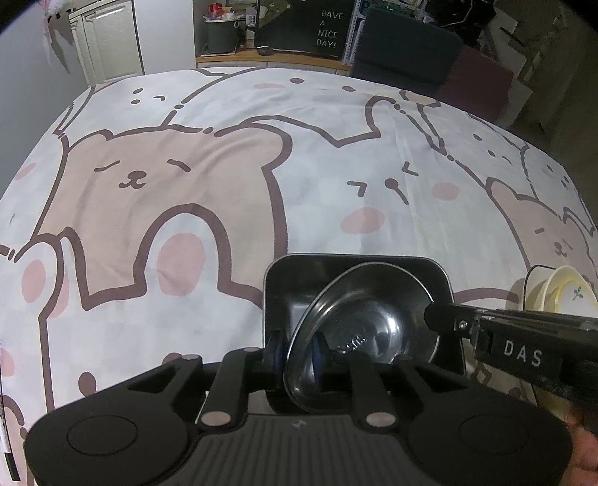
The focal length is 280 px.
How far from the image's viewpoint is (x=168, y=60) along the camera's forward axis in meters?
1.397

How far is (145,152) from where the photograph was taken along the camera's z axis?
278mm

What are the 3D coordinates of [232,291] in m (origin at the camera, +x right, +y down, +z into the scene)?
(-0.052, 0.014, 0.218)

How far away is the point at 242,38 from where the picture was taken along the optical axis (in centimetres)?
144.0

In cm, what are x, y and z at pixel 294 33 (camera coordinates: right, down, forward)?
(-2.2, -161.1, 136.0)

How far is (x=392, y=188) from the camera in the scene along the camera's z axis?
0.293m

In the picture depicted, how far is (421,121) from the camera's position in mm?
379

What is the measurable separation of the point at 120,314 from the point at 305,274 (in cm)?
15.6

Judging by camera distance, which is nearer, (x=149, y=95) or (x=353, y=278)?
(x=353, y=278)

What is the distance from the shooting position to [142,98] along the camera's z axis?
1.102 feet

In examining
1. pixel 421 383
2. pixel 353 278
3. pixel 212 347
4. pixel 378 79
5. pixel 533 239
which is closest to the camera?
pixel 421 383

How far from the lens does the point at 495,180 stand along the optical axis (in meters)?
0.344

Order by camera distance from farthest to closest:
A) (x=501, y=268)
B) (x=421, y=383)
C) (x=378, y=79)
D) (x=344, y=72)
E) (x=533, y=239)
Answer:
1. (x=344, y=72)
2. (x=378, y=79)
3. (x=533, y=239)
4. (x=501, y=268)
5. (x=421, y=383)

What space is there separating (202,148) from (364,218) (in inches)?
7.86

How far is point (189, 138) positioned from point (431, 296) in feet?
1.022

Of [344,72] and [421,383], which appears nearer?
[421,383]

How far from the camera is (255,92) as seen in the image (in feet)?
1.167

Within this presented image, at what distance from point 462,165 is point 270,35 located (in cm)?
184.2

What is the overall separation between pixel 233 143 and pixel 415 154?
0.238 meters

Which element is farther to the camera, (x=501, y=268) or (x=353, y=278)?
(x=501, y=268)

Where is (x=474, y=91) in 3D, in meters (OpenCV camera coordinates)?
(1.219, -1.261, 1.337)

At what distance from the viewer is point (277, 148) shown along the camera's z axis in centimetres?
29.9

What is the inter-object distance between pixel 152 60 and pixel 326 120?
6.560 feet
